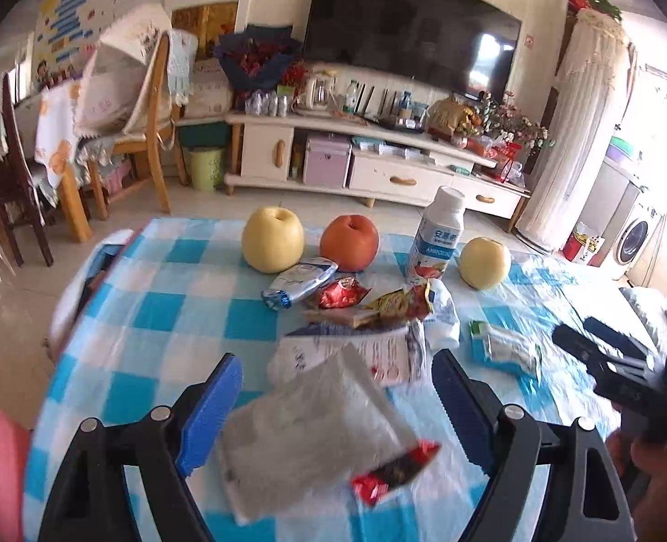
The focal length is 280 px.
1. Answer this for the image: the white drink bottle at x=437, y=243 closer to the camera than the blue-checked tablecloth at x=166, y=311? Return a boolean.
false
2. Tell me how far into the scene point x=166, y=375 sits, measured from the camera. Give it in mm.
about 218 millimetres
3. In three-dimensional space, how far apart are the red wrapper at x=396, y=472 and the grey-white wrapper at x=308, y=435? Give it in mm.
about 72 millimetres
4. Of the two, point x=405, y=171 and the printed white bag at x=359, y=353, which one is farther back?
point x=405, y=171
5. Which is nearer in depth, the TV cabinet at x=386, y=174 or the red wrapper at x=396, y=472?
the red wrapper
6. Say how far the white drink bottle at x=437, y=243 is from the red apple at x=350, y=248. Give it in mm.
about 109 millimetres
